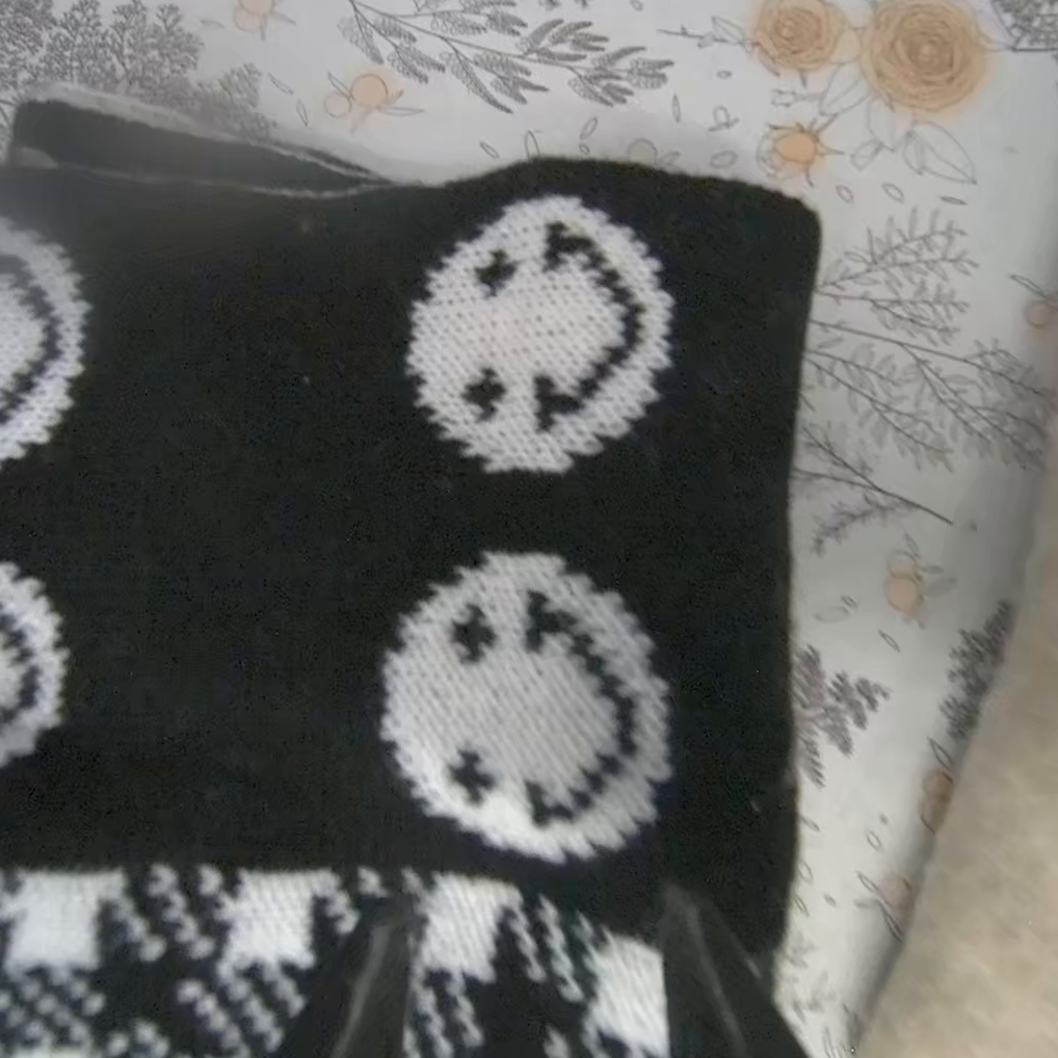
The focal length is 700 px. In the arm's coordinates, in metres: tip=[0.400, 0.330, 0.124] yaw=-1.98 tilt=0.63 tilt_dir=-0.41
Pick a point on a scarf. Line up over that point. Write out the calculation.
Scarf: at (347, 518)
Going straight down, the gripper lands at: (538, 836)
Error right in the picture ≈ -0.045 m
Error up in the picture ≈ 0.066 m
Picture right, in the arm's axes = (cos(yaw), sin(yaw)) = (cos(-1.98), sin(-1.98)) = (-0.398, -0.917)
Picture up, in the arm's axes = (-sin(yaw), cos(yaw)) = (0.917, -0.398)
Move = error right × picture right + error up × picture up = -0.045 × (-0.398, -0.917) + 0.066 × (0.917, -0.398) = (0.078, 0.015) m
Goal = tip + move = (0.400, 0.330) + (0.078, 0.015) = (0.478, 0.345) m
Length of the move = √(0.078² + 0.015²) = 0.079 m
Lined up to begin with (within 0.02 m)? 0.079 ≥ 0.02, so no
